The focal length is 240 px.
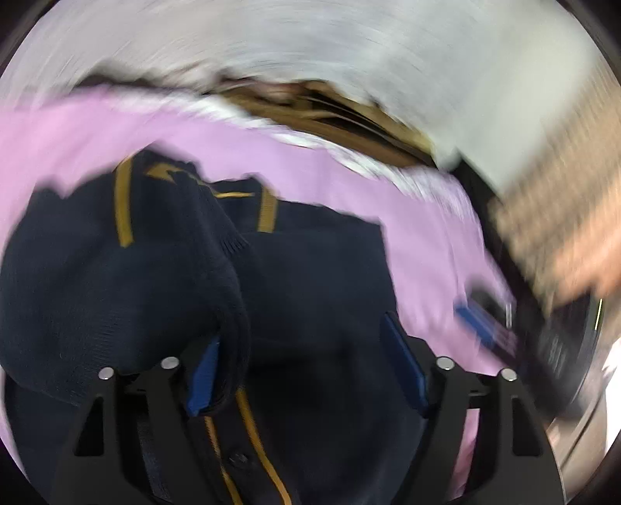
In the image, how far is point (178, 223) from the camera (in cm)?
13.0

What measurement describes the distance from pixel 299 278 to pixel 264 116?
36.3cm

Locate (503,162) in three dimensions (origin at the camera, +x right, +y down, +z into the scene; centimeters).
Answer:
(64.4, -30.5, 55.2)

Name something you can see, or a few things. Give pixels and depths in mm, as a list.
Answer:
- lilac blanket (349, 187): 307 mm

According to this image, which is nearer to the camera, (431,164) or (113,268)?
(113,268)

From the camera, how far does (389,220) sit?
12.48 inches

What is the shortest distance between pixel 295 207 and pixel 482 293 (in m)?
0.19

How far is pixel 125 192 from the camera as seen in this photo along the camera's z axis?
130mm

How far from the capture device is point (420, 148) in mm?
591

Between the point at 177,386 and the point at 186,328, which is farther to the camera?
the point at 186,328

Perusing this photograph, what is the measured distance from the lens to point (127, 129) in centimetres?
18.9

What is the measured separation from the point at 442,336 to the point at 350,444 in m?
0.19

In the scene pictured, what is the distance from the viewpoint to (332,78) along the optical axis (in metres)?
0.36

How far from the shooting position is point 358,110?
1.502ft

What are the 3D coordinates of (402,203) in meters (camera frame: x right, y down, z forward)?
(0.149, -0.081, 0.356)

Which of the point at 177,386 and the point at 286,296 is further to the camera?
the point at 286,296

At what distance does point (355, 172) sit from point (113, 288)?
1.077 feet

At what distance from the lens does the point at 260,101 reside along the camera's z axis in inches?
15.70
